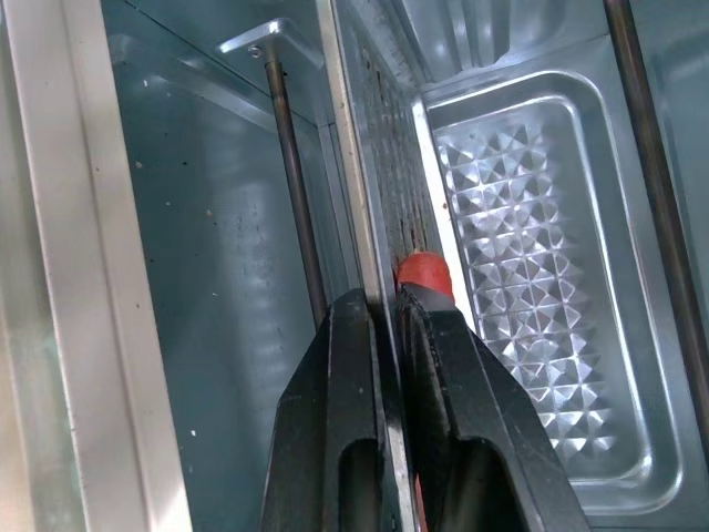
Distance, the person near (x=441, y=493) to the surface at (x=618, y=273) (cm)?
The camera can't see the person from here.
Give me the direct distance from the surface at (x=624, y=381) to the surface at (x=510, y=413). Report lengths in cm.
Approximately 25.6 centimetres
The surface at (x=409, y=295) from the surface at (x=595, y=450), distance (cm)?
Approximately 26.0 centimetres
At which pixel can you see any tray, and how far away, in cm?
(x=532, y=289), 28.1 centimetres
